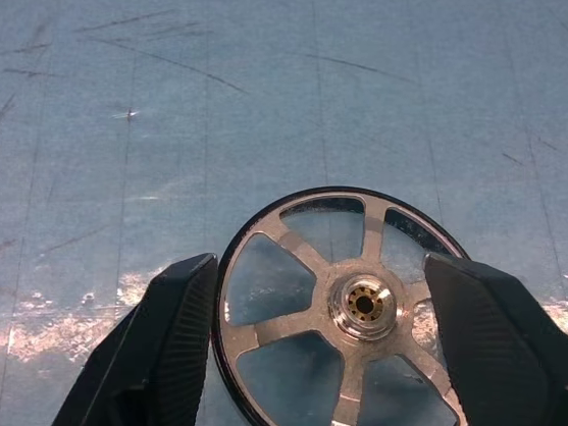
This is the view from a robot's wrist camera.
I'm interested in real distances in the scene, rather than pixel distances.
**Between point column 92, row 294 and point column 238, row 209, what's the distance?**
5.8 centimetres

**How much distance separates the camera from point column 404, row 193?**
14.8 centimetres

**How far is it from point column 126, row 254 over to point column 404, row 193?**
10.2 centimetres

**At what distance from the camera does point column 83, row 207 appear?**
14.5 centimetres

**How much greater is the camera distance to point column 191, row 18 than to point column 126, row 254?**
3.2 centimetres

